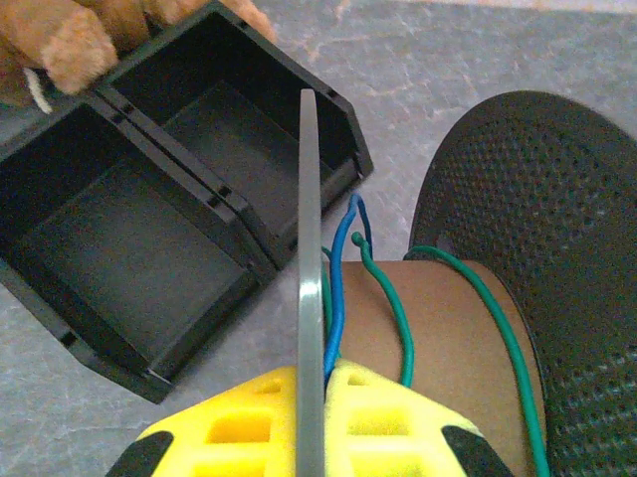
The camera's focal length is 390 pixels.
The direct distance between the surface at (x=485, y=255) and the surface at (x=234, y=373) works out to 210 millimetres.
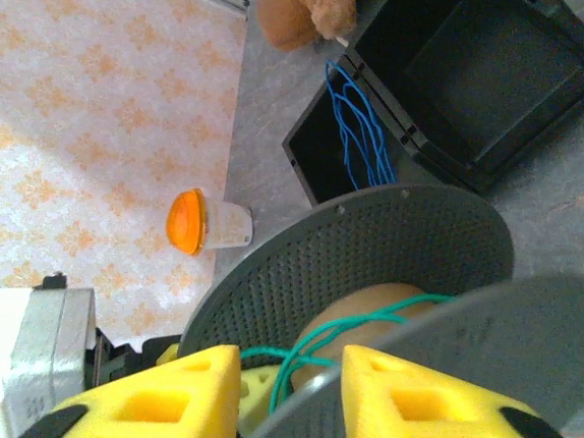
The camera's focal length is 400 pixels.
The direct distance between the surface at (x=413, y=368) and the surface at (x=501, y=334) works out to 67 millimetres.
